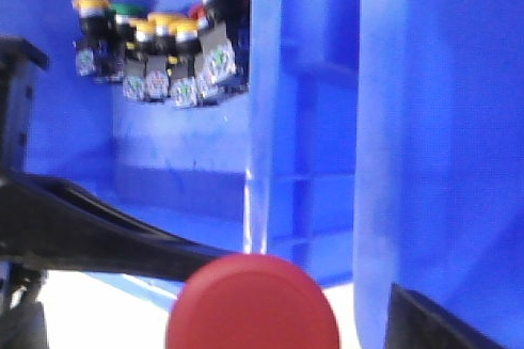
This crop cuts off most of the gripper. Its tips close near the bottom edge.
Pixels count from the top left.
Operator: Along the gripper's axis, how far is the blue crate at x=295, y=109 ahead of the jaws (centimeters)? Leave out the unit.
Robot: 9.9
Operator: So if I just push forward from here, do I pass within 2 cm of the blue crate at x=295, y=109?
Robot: no
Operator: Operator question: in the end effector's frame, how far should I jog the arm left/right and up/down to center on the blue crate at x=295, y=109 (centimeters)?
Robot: 3.2 right, then 3.1 up
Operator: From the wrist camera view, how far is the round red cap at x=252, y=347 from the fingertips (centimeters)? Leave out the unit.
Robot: 1.3
